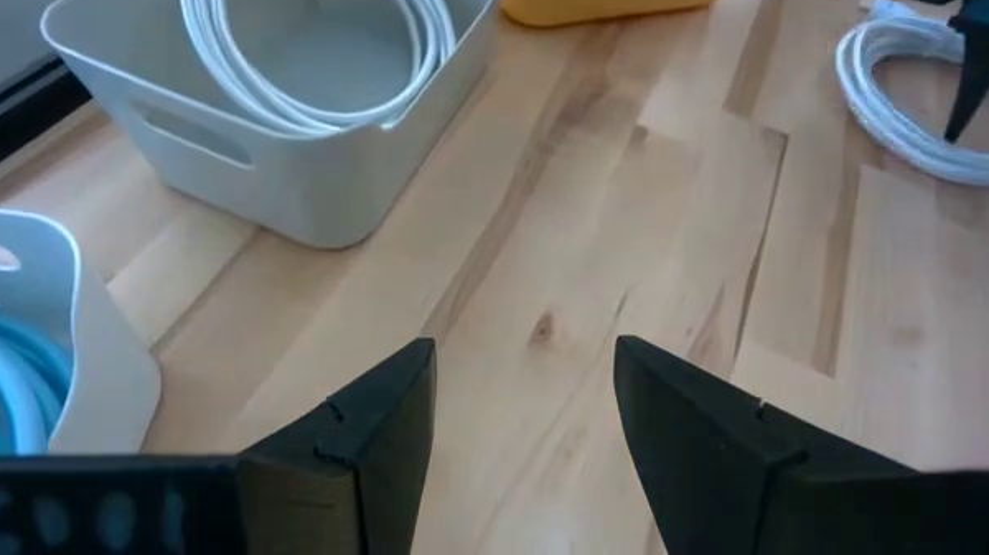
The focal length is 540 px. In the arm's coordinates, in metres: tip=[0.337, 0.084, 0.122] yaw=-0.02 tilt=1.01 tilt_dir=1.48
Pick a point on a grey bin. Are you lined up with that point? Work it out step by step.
Grey bin: at (318, 28)
Spot straight below the gripper: (470, 501)
Gap right in the image: about -0.101 m
Gap up in the image: about 0.274 m
Image right, in the arm's axes = (cos(yaw), sin(yaw)) = (cos(-0.02), sin(-0.02)) = (1.000, -0.020)
Image up, in the arm's axes = (-sin(yaw), cos(yaw)) = (0.020, 1.000)
Move = gap right * image right + gap up * image up = -0.101 * (1.000, -0.020) + 0.274 * (0.020, 1.000) = (-0.096, 0.276) m
Goal = tip + move = (0.337, 0.084) + (-0.096, 0.276) = (0.241, 0.360) m
Length of the move = sqrt((-0.096)^2 + 0.276^2) = 0.292 m
Lined up (within 0.02 m)? 0.292 >= 0.02, so no
